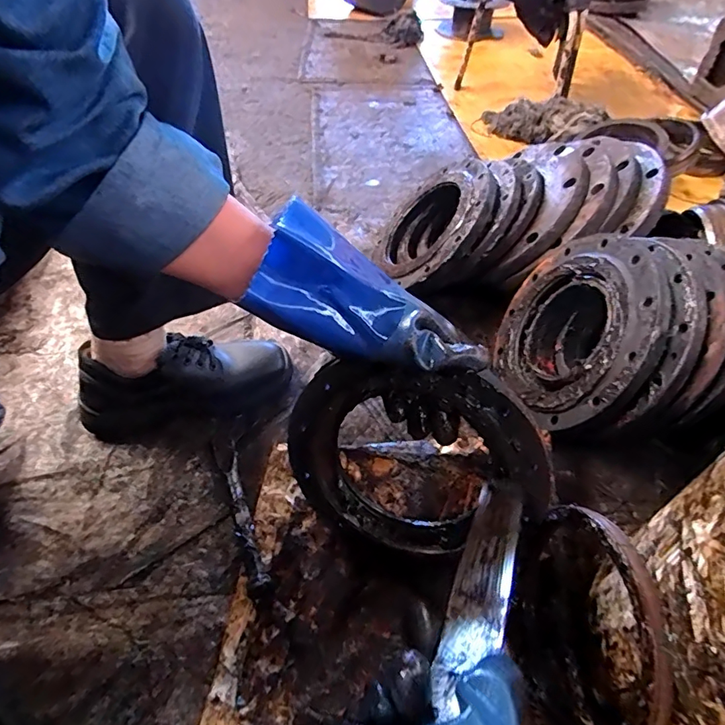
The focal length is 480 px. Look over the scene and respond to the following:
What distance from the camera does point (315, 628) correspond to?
0.450 m

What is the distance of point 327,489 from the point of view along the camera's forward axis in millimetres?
496

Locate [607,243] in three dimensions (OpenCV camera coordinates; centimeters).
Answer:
(27.8, -13.6, 54.6)

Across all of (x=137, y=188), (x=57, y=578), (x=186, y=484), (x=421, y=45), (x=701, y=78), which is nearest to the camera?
(x=137, y=188)

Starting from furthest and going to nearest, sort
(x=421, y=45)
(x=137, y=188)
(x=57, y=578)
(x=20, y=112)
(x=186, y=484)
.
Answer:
(x=421, y=45), (x=186, y=484), (x=57, y=578), (x=137, y=188), (x=20, y=112)

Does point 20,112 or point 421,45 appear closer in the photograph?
point 20,112

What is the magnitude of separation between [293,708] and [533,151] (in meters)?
0.795

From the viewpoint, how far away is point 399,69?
1.449 meters

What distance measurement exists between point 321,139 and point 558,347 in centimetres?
81.0

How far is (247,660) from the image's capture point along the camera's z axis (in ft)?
1.457

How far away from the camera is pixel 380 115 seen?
4.064 ft

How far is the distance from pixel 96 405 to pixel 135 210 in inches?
13.87

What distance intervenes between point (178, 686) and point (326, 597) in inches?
5.99

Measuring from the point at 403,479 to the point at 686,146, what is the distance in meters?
0.957

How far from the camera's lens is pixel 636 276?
1.627 feet

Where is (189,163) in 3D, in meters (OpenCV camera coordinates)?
(-0.117, -0.134, 0.324)

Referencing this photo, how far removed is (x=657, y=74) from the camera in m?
1.347

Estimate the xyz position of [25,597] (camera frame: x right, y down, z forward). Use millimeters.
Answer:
(-333, 233, 475)

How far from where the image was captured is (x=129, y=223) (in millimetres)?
311

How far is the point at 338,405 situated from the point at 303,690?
0.816ft

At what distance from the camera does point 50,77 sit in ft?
0.753

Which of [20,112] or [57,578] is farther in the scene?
[57,578]

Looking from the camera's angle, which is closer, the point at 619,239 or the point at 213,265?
the point at 213,265
